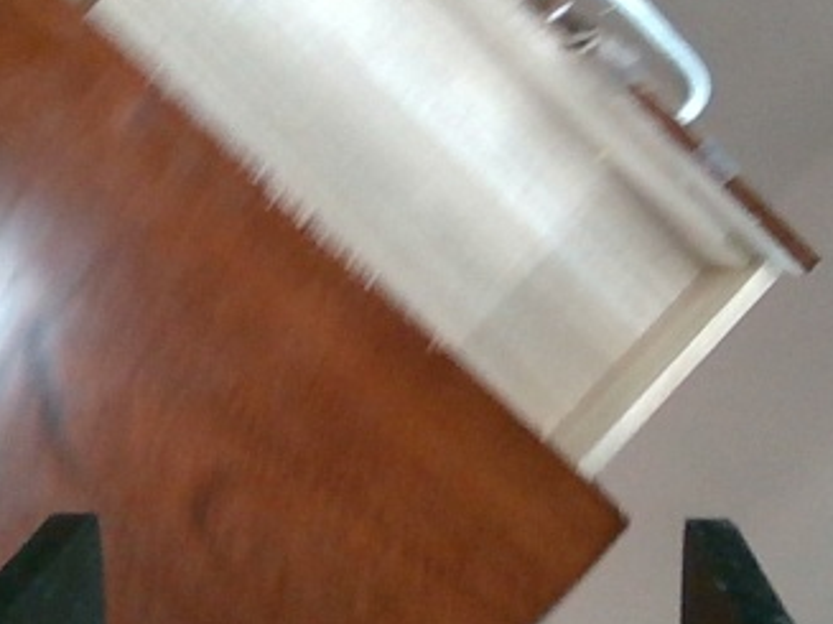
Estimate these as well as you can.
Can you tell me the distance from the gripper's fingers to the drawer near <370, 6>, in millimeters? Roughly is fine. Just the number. 346
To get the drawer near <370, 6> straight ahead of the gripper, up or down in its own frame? up
